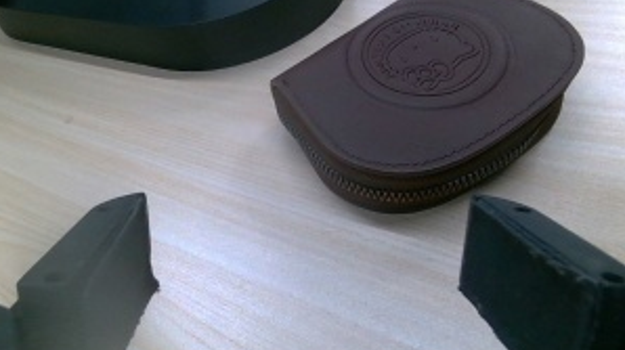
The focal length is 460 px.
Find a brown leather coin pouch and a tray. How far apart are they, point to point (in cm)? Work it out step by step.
Brown leather coin pouch: at (422, 101), depth ~ 16.5 cm
Tray: at (168, 5), depth ~ 30.3 cm
Difference in the image plane ~ 15.2 cm
Depth difference = 30.3 - 16.5 = 13.8 cm
Total distance = sqrt(difference in the image plane**2 + depth difference**2) = sqrt(15.2**2 + 13.8**2) = 20.5 cm
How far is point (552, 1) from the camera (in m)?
0.220
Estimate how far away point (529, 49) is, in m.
0.168
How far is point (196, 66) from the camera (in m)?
0.250
